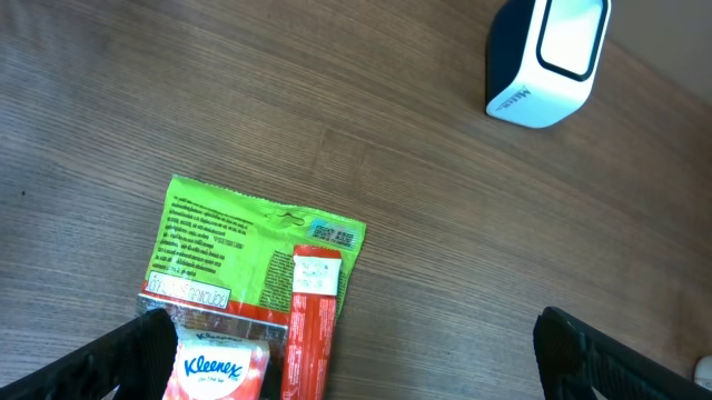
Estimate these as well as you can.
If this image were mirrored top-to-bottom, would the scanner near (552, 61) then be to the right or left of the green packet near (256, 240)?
Right.
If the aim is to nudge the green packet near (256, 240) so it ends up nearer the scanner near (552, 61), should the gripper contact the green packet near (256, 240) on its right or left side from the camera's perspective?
Left.
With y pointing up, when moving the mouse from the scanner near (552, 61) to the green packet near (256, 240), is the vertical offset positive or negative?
Negative.
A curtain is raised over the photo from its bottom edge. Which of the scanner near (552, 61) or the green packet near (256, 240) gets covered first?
The green packet.
